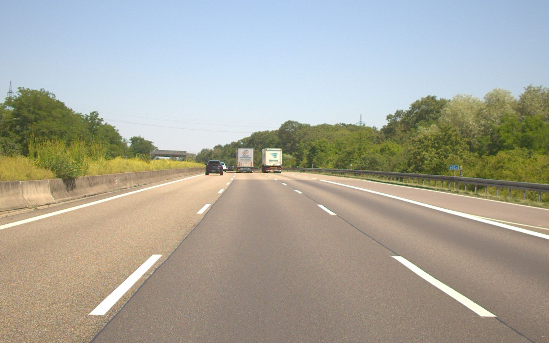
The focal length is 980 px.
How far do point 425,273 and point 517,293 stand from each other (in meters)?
2.33

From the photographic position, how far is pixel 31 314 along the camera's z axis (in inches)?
375

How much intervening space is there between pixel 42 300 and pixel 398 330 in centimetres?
391

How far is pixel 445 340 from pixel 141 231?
41.8ft

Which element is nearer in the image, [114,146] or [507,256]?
[507,256]

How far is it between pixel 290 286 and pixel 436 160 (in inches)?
2621

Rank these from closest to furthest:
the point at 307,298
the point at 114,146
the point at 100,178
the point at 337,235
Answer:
the point at 307,298 → the point at 337,235 → the point at 100,178 → the point at 114,146

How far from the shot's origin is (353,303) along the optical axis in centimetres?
1044

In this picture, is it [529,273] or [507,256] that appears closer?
[529,273]

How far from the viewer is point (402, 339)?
8.30 m

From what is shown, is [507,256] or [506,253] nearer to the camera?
[507,256]

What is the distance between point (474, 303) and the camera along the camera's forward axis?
10713 mm

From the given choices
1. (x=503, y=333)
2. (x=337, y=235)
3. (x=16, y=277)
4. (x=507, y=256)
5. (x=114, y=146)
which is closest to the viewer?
(x=503, y=333)

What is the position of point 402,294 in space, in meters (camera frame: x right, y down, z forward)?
(1.47, 1.43, 11.14)

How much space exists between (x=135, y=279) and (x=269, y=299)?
2303mm

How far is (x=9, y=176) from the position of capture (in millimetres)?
28646

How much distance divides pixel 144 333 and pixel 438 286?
4.46m

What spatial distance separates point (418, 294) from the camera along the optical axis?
11.1 metres

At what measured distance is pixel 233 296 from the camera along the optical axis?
35.5ft

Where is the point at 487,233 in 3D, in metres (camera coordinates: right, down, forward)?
(4.57, 1.39, 20.87)

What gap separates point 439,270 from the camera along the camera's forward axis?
45.0ft

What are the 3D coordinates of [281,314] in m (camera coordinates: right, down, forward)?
(0.08, 1.42, 9.56)

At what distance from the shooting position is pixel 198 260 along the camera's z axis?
14.9 meters
